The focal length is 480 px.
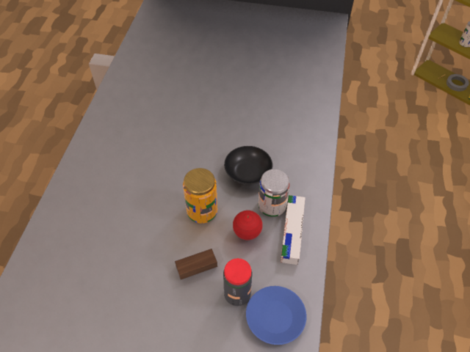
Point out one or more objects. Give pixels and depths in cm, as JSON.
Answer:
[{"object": "jar", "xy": [273, 193], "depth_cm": 129.1}, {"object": "box", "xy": [293, 230], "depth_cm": 131.7}]

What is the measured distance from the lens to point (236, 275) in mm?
1127

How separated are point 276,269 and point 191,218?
278 millimetres

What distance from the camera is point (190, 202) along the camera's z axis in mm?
1295

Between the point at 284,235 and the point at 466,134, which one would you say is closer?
the point at 284,235

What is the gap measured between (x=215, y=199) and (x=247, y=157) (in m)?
0.241

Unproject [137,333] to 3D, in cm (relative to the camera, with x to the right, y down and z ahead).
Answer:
(-23.9, 38.7, 118.6)

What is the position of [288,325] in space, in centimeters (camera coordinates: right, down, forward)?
(13.2, 37.0, 119.5)

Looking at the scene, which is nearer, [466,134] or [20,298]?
[20,298]

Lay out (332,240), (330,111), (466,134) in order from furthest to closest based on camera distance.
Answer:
(466,134) > (332,240) > (330,111)

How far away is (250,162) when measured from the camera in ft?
4.920

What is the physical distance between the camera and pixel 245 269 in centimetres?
113.6

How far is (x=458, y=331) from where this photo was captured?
188.9cm

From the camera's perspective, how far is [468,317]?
1.920 meters

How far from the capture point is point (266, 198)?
1317 millimetres

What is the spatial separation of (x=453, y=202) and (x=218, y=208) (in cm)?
135.7

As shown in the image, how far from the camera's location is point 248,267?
113.9cm

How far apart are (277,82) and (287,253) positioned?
2.289ft
